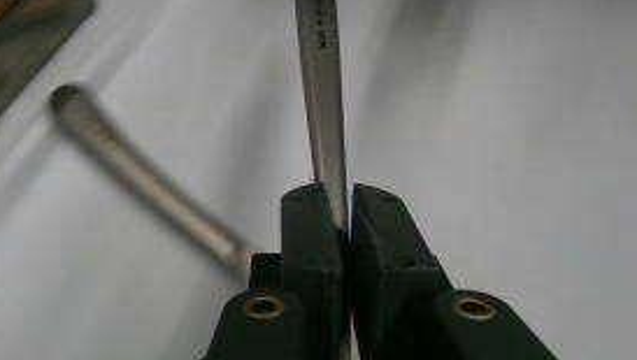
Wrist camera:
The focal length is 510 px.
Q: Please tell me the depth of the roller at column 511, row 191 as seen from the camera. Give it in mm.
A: I don't see a roller.
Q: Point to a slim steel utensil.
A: column 324, row 91
